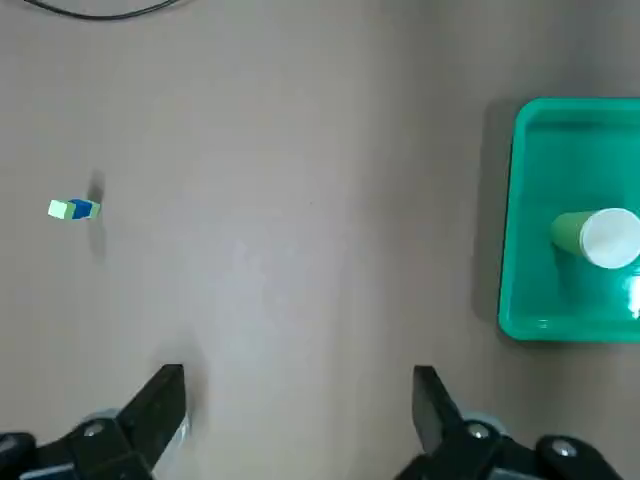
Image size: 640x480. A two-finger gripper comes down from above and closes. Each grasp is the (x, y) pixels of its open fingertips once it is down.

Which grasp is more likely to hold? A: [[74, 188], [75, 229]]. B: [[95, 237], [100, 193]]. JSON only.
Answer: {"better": "A", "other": "misses"}

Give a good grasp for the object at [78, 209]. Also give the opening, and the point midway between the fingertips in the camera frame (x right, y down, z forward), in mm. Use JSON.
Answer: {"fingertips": [[71, 192], [74, 225]], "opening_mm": 45, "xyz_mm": [-339, -50, 526]}

